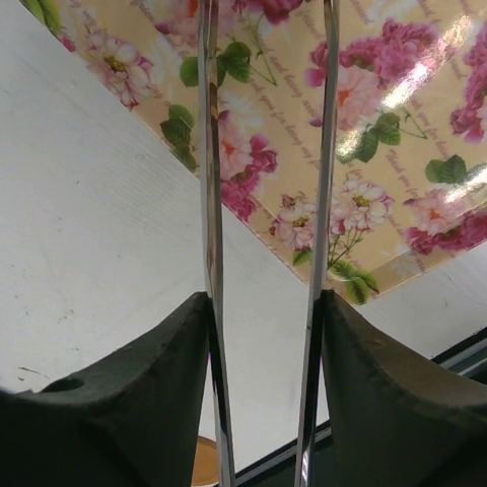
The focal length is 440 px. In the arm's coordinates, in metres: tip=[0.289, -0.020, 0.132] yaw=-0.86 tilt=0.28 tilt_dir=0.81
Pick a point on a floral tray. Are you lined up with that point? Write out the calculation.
Floral tray: at (446, 122)
Going straight down, the gripper lands at: (272, 164)
Gap right in the picture ≈ 0.089 m
Gap up in the picture ≈ 0.024 m
Picture right, in the arm's axes = (cos(yaw), sin(yaw)) = (cos(-0.86), sin(-0.86)) = (0.652, -0.758)
Picture up, in the arm's axes = (-sin(yaw), cos(yaw)) = (0.758, 0.652)
Move = gap right * picture right + gap up * picture up = 0.089 * (0.652, -0.758) + 0.024 * (0.758, 0.652) = (0.076, -0.052) m
Target = tip + move = (0.289, -0.020) + (0.076, -0.052) = (0.365, -0.072) m
Distance to move = sqrt(0.076^2 + (-0.052)^2) = 0.092 m
Lined up (within 0.02 m)? 0.092 >= 0.02, so no
